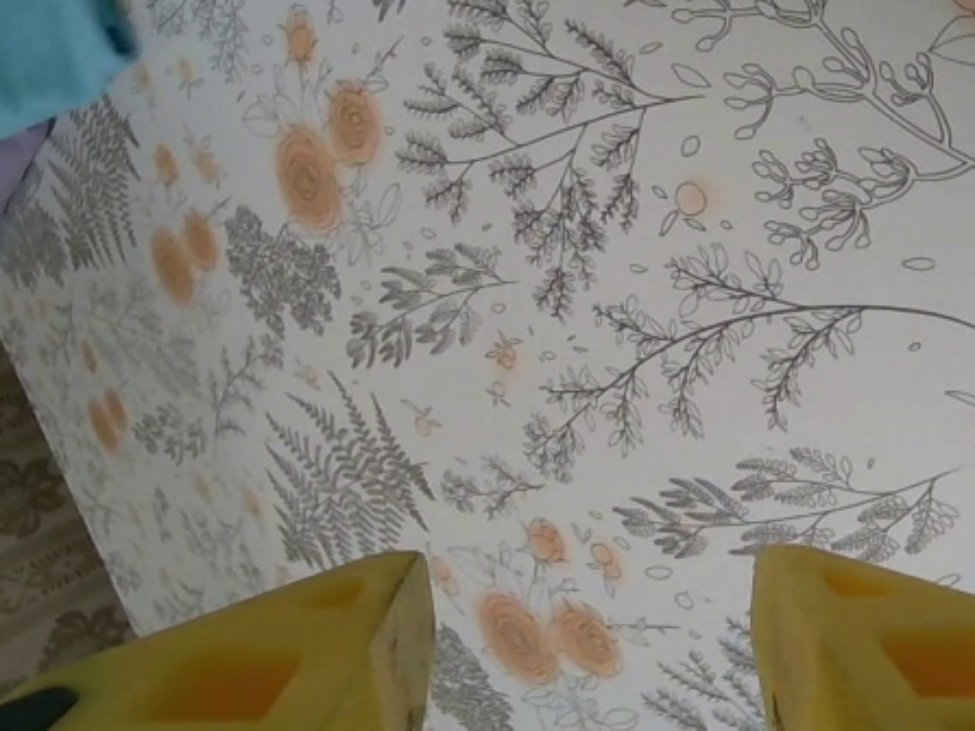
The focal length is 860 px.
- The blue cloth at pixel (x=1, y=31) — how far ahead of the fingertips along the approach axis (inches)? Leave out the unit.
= 13.0
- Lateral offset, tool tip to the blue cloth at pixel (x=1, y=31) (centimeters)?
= left 26.8
